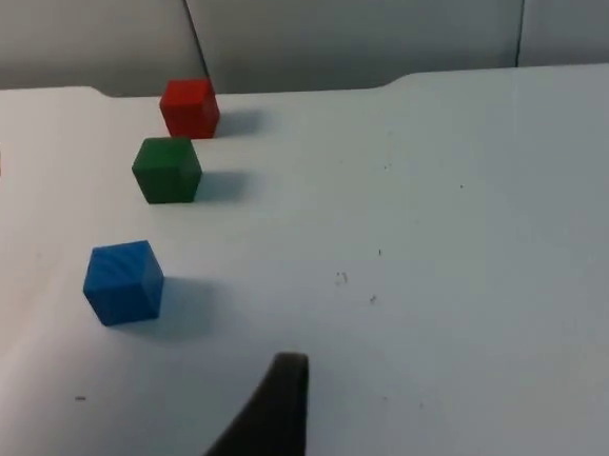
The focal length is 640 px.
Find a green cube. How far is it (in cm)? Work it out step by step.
Pixel: (167, 167)
Edges: (133, 172), (200, 168)
Size in the image = √((200 − 133)² + (172 − 168)²) = 67 px
Real size ≈ 7.1 cm
Distance = focal length × real size ÷ size in the image = 640 × 7.1 ÷ 67 = 67.8 cm
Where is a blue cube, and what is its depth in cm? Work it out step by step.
Pixel: (124, 275)
Edges: (83, 289), (162, 278)
Size in the image = √((162 − 83)² + (289 − 278)²) = 80 px
Real size ≈ 7.0 cm
Distance = focal length × real size ÷ size in the image = 640 × 7.0 ÷ 80 = 56.0 cm
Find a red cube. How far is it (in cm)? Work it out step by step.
Pixel: (190, 110)
Edges: (160, 108), (218, 108)
Size in the image = 218 − 160 = 58 px
Real size ≈ 6.8 cm
Distance = focal length × real size ÷ size in the image = 640 × 6.8 ÷ 58 = 75.0 cm
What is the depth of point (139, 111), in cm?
81.0
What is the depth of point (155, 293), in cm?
56.9
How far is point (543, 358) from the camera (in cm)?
49.9
